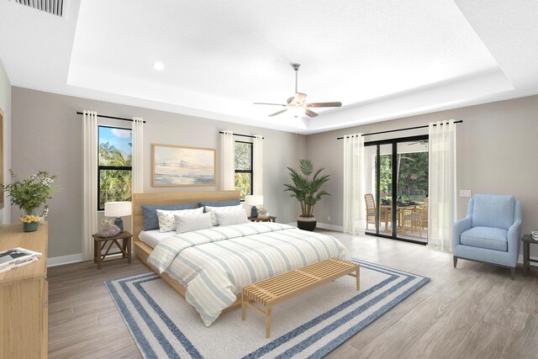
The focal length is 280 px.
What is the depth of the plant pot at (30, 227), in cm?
267.0
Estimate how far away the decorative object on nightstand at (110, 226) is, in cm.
411.7
